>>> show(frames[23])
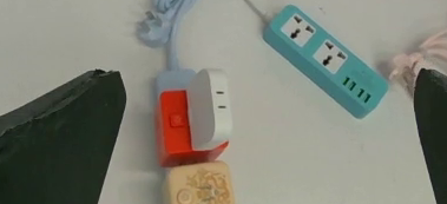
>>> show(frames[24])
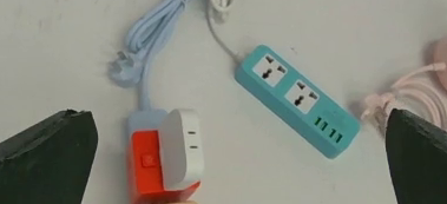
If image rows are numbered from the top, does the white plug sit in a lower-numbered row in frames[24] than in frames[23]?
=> No.
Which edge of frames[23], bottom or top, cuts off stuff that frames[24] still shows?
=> Top.
